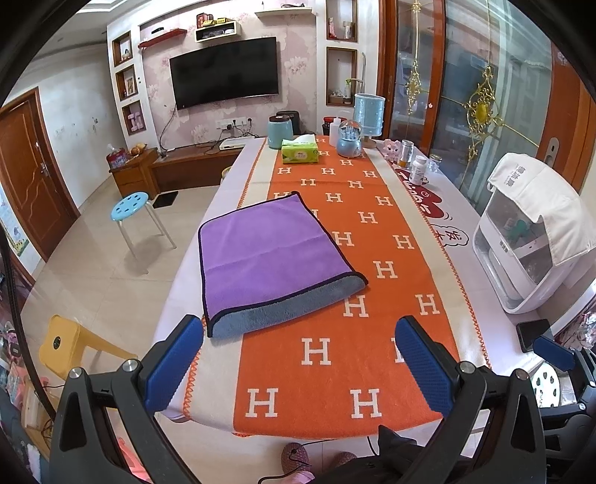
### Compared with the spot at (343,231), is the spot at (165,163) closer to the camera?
no

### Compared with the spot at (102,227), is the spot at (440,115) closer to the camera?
yes

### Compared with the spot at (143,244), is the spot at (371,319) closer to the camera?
yes

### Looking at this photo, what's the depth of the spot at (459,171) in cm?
Maybe 72.8 cm.

